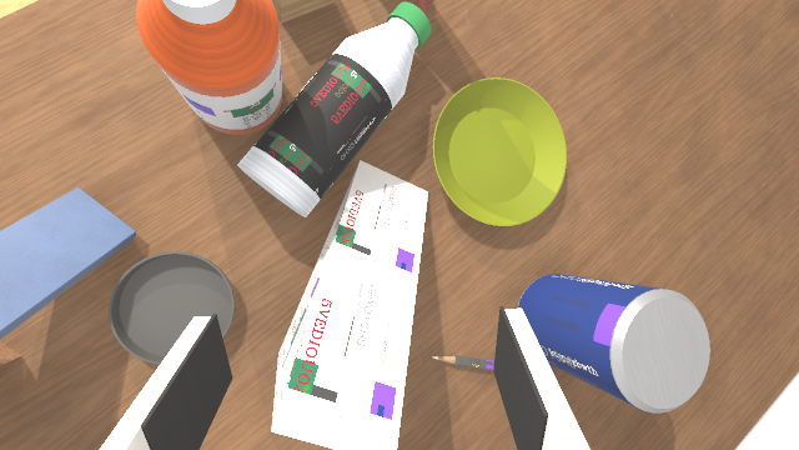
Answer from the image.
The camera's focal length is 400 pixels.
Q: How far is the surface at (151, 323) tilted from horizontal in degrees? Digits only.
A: 0
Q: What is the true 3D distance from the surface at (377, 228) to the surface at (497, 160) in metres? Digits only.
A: 0.125
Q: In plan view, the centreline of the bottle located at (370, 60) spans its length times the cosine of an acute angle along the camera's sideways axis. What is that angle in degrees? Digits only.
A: 53
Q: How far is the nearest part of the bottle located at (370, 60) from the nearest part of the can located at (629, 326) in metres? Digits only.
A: 0.176
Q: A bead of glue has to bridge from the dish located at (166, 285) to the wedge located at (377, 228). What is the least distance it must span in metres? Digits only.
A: 0.038
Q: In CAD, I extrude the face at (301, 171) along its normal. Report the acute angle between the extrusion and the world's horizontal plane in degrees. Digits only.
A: 73
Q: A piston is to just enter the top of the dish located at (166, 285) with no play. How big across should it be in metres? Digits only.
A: 0.069
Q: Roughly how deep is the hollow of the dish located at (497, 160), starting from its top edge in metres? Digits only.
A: 0.015
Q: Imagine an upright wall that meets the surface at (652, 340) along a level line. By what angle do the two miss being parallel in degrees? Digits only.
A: 90
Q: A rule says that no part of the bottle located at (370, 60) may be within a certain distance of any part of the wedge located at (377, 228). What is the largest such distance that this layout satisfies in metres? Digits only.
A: 0.012
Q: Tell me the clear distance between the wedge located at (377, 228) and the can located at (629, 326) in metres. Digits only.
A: 0.105
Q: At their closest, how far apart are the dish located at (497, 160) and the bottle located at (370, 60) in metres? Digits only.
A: 0.032
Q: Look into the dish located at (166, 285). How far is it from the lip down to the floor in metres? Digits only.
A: 0.009
